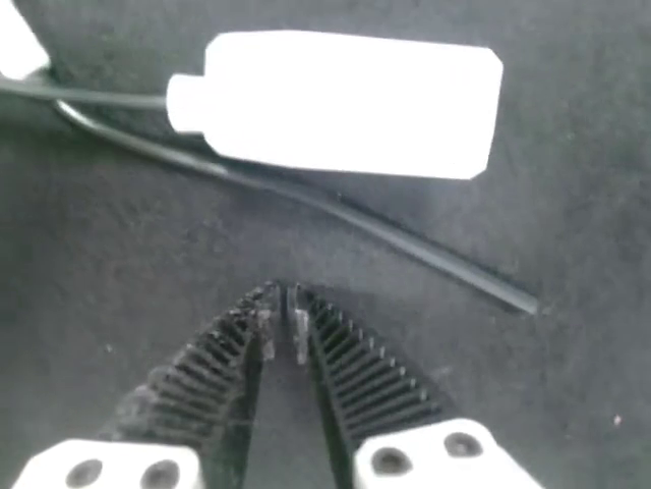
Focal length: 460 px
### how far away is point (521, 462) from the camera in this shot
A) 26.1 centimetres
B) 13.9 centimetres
B) 13.9 centimetres

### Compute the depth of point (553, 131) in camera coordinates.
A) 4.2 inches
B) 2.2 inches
A) 4.2 inches

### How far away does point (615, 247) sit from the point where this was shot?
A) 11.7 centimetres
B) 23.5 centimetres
A) 11.7 centimetres

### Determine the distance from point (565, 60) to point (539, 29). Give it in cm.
0.9 centimetres

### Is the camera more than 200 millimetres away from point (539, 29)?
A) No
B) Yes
A) No

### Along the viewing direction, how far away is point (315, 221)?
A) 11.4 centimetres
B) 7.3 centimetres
A) 11.4 centimetres

